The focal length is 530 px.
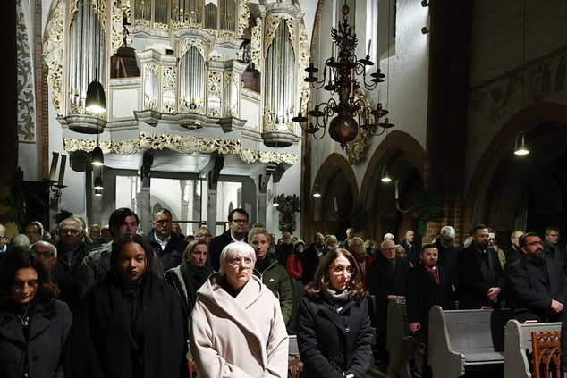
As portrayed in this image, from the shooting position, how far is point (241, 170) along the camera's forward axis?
17.1m

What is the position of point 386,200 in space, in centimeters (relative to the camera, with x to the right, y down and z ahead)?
(281, 34, 1415)

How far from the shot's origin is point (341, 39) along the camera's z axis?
8.93 m

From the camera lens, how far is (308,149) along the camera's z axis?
17659 mm

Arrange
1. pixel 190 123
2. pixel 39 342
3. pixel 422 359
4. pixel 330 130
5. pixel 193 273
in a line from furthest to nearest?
pixel 190 123 > pixel 330 130 > pixel 422 359 > pixel 193 273 > pixel 39 342

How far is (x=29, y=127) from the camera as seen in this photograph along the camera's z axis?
14.7 m

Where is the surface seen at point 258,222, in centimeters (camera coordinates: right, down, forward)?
(-75, 110, 1703)

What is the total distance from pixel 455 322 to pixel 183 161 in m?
12.3

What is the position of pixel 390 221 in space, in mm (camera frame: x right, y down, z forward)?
(2913, 892, 14113)

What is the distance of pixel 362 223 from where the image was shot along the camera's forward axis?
45.4ft

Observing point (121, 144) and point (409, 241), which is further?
point (121, 144)

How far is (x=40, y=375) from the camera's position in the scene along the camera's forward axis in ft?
7.62

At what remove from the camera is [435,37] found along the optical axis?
1071cm

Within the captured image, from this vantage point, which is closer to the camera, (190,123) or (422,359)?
(422,359)

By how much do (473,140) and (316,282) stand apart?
8307 millimetres

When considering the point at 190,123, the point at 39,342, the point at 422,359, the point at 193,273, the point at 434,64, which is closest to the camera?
the point at 39,342

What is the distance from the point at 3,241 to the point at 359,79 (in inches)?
442

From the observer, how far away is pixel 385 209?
1414 cm

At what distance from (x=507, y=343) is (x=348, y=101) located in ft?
17.6

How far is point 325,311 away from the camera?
110 inches

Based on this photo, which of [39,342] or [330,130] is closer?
[39,342]

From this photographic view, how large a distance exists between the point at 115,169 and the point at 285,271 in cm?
1246

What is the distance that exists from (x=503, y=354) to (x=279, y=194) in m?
13.2
